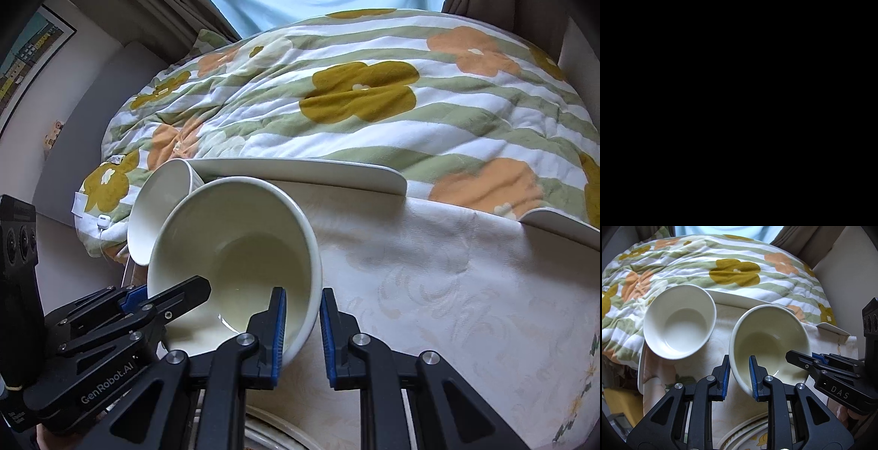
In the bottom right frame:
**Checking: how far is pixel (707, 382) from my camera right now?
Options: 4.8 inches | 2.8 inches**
2.8 inches

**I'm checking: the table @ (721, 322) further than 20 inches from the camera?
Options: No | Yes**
No

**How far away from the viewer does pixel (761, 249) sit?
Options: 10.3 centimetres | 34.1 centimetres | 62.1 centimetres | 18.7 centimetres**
62.1 centimetres

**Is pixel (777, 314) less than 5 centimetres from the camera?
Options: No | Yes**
No

